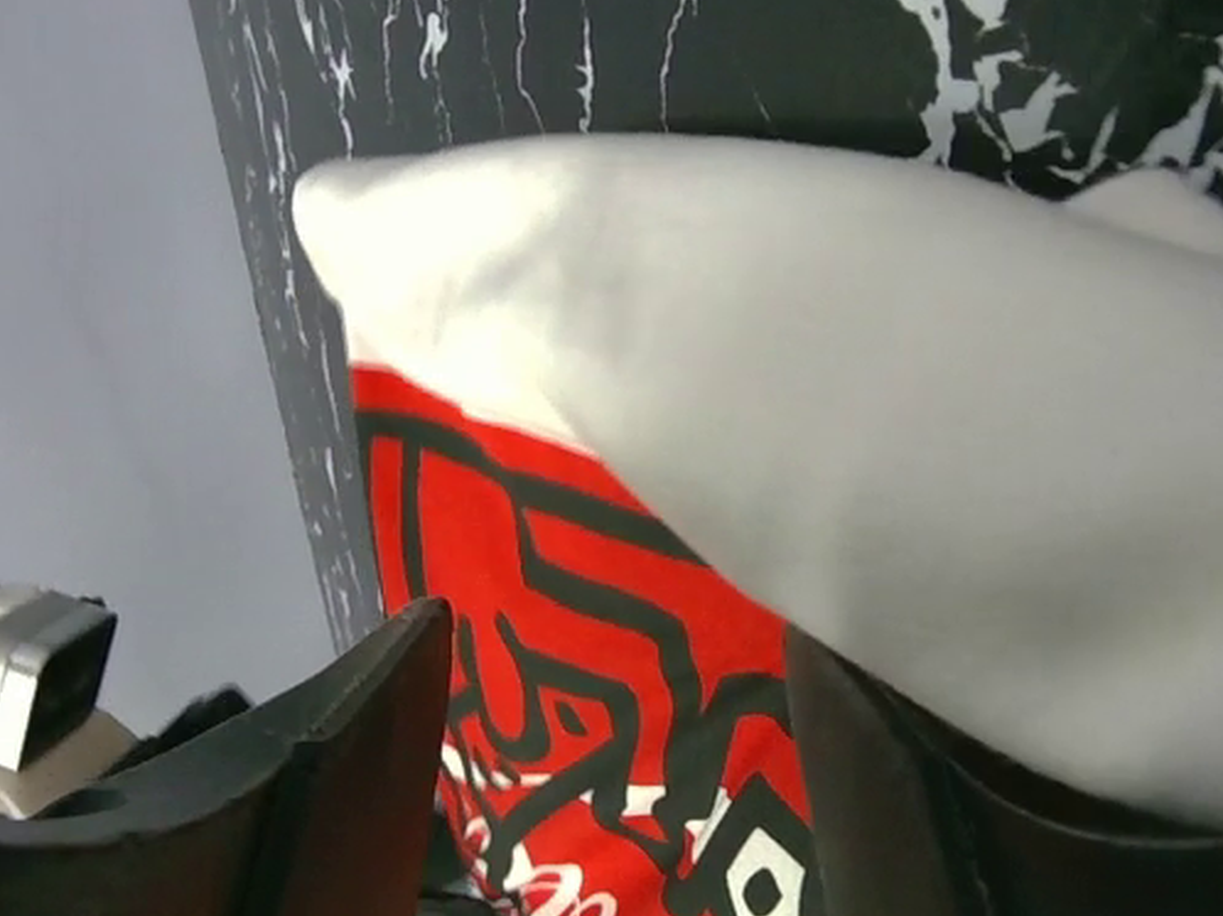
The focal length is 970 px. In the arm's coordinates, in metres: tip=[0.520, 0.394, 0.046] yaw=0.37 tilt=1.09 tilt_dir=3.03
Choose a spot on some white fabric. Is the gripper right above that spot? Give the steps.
White fabric: pixel (1064, 462)
Where the gripper would land: (703, 593)
Offset right in the image ~ 0.058 m
Offset up in the image ~ 0.045 m
Image right, in the arm's axes = (cos(yaw), sin(yaw)) = (cos(0.37), sin(0.37)) = (0.932, 0.362)
Image up, in the arm's axes = (-sin(yaw), cos(yaw)) = (-0.362, 0.932)
Move = offset right * image right + offset up * image up = 0.058 * (0.932, 0.362) + 0.045 * (-0.362, 0.932) = (0.038, 0.063) m
Goal = tip + move = (0.520, 0.394) + (0.038, 0.063) = (0.558, 0.457) m
Distance to move = sqrt(0.038**2 + 0.063**2) = 0.074 m
Lined up (within 0.02 m)? 0.074 >= 0.02, so no
